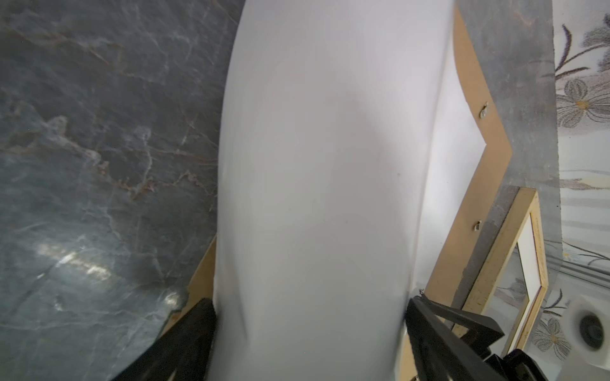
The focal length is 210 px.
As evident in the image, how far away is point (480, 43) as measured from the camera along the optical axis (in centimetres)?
21.7

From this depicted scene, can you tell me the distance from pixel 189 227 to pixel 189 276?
0.080ft

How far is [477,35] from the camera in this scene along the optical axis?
0.21 metres

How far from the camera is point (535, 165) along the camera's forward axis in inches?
14.63

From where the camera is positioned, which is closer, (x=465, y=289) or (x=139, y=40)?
(x=139, y=40)

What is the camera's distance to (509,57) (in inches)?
10.07

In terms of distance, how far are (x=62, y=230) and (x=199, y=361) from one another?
0.07 meters

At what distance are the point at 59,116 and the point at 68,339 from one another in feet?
0.28

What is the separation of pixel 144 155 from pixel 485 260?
0.42 m

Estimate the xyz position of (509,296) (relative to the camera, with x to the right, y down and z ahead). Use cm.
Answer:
(38.2, 19.7, 41.3)

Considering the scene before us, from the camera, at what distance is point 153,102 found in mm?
91

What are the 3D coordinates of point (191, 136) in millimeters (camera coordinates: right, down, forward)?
(-57, -23, 100)

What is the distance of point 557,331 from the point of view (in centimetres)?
64.1

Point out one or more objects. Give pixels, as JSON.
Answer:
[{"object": "bulging sheet", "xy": [317, 164]}]

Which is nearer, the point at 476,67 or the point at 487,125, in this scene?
the point at 476,67

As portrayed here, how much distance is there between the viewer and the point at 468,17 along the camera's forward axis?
0.20 metres

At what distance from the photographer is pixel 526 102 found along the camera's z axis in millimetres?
304

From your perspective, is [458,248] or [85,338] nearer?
[85,338]
